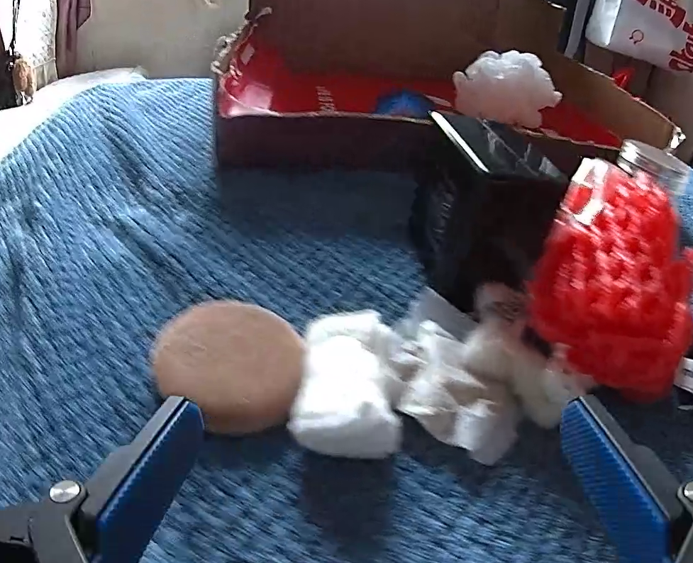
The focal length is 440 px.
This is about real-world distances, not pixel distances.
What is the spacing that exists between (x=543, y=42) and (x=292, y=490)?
546 mm

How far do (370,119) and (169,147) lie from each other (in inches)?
5.67

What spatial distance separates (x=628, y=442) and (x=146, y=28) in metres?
2.13

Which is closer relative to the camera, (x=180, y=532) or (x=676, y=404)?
(x=180, y=532)

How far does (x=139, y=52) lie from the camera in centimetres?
163.5

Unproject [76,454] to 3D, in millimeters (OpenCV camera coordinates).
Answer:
(-89, 56, 114)

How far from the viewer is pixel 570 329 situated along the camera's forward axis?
128mm

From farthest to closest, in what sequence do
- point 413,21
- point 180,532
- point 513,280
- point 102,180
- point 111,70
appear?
point 111,70, point 413,21, point 102,180, point 513,280, point 180,532

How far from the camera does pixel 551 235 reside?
0.14 meters

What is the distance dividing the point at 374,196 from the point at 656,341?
180 millimetres

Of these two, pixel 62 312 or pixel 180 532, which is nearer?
pixel 180 532

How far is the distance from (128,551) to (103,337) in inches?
4.12

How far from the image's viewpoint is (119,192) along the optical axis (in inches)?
9.29

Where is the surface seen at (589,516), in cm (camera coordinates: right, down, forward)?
(7.9, 7.9, 11.2)

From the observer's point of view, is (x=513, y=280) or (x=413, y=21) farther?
(x=413, y=21)

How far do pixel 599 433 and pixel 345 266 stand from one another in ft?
0.45

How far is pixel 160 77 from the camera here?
171.9 cm

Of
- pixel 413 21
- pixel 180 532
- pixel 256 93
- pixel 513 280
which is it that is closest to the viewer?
pixel 180 532

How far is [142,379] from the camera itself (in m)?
0.14

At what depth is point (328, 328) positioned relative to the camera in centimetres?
15.2

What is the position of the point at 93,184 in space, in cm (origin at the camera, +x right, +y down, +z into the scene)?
(-16.3, -6.1, 24.0)

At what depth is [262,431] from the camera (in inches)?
5.24

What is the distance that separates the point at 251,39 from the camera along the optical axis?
1.271ft
